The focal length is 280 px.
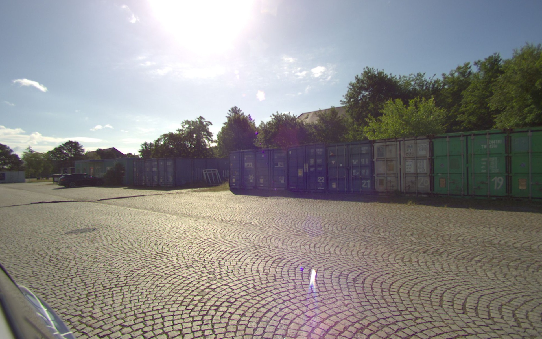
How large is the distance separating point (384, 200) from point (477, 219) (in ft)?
13.9

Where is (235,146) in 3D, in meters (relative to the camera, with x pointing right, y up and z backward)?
(-5.98, 4.16, -54.34)

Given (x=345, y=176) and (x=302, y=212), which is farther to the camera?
(x=345, y=176)

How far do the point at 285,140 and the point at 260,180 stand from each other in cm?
2619

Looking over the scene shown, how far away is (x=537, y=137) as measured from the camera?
9.65 metres

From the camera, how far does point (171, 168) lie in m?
24.3

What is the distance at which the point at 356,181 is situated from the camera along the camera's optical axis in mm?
13876

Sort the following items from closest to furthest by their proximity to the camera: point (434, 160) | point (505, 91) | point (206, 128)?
point (434, 160) → point (505, 91) → point (206, 128)

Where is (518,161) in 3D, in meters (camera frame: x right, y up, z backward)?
(8.93, 0.23, -10.01)

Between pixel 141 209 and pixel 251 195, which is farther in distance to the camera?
pixel 251 195

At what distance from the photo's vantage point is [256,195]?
15.2 m

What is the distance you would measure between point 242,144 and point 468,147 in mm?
45668

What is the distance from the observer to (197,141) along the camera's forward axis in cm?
6248

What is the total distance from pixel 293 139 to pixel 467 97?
943 inches

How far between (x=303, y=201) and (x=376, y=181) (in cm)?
391

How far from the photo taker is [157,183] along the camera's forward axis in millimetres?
25874

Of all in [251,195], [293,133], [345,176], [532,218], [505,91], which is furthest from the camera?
[293,133]

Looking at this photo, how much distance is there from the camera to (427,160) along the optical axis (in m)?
11.8

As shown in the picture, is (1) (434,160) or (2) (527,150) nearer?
(2) (527,150)

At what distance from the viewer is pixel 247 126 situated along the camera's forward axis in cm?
5818

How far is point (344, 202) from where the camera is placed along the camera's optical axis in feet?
36.8

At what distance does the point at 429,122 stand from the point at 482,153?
22.6ft

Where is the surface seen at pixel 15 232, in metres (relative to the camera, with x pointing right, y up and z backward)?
(-6.29, -1.57, -7.05)
